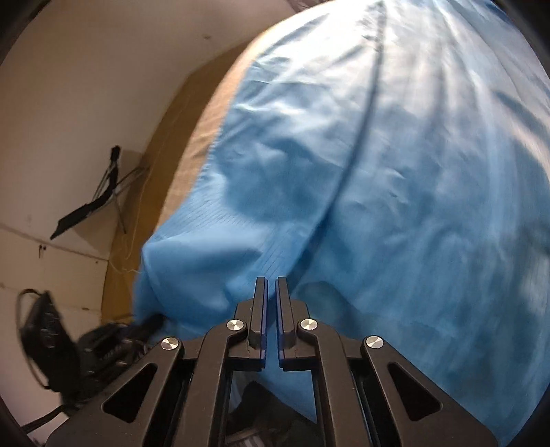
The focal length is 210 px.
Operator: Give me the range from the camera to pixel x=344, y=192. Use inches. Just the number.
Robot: 5.0
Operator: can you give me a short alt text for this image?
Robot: a dark two-fingered gripper reaches over blue fabric spread on a surface.
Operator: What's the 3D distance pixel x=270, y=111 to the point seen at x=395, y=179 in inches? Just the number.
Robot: 6.1
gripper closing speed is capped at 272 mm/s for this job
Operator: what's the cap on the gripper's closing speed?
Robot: 272 mm/s
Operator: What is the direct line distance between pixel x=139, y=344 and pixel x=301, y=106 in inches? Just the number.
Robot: 10.6
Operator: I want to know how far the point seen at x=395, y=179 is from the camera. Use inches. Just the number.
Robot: 4.3
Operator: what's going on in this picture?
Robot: a black gripper is held over a large spread of wrinkled blue cloth, with a wooden-looking floor and some dark equipment off to the left.
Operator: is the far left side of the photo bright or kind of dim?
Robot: kind of dim
